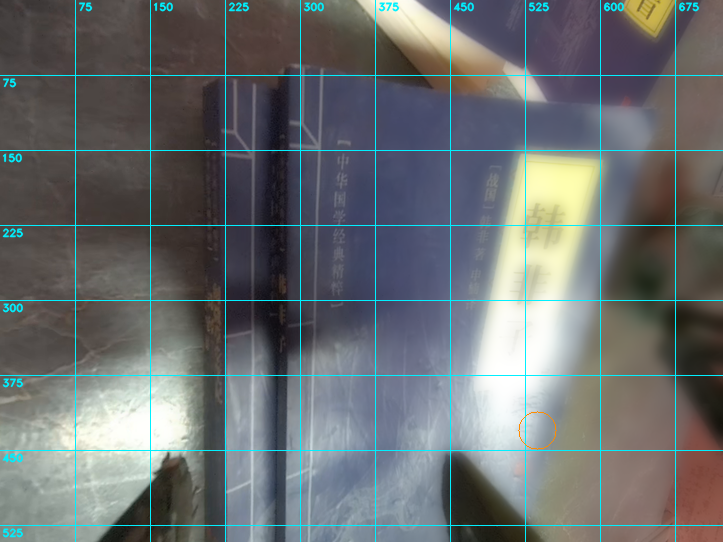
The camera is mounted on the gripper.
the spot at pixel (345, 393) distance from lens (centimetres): 11.4
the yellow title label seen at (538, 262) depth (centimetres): 14.5
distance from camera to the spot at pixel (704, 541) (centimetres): 64.3
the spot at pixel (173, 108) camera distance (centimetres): 10.9
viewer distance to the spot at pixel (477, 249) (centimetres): 13.0
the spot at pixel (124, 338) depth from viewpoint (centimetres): 11.1
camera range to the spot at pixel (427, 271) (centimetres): 12.1
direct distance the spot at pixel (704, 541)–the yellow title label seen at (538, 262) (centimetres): 79.6
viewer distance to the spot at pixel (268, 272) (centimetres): 10.6
